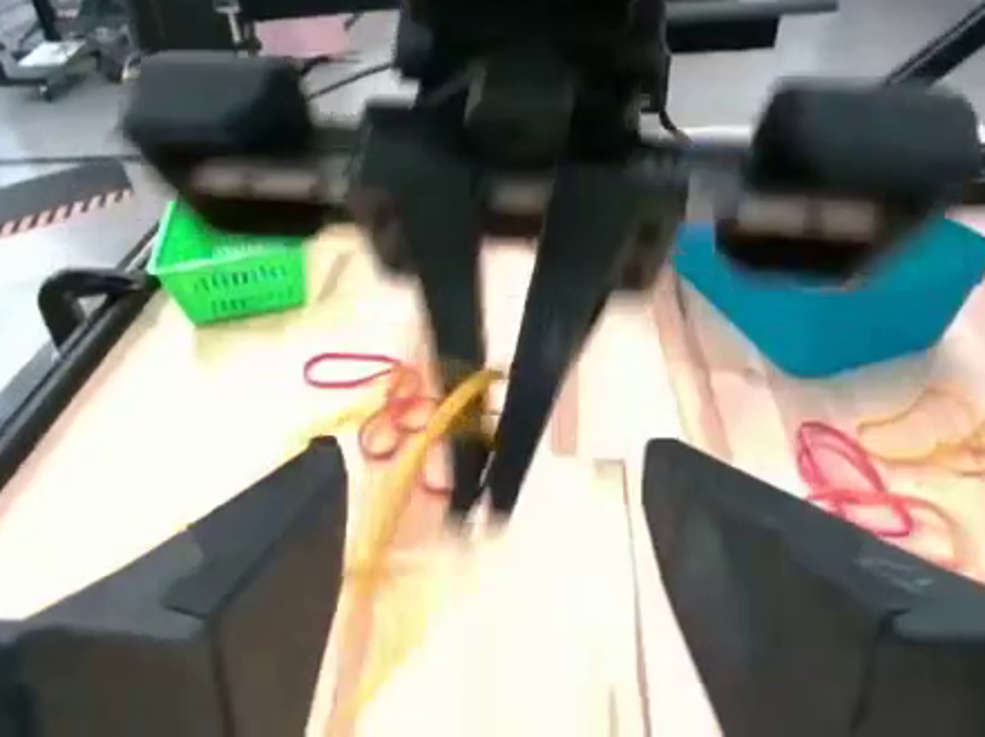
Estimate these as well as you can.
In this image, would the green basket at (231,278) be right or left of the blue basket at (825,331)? left
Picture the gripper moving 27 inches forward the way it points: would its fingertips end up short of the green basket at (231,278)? no
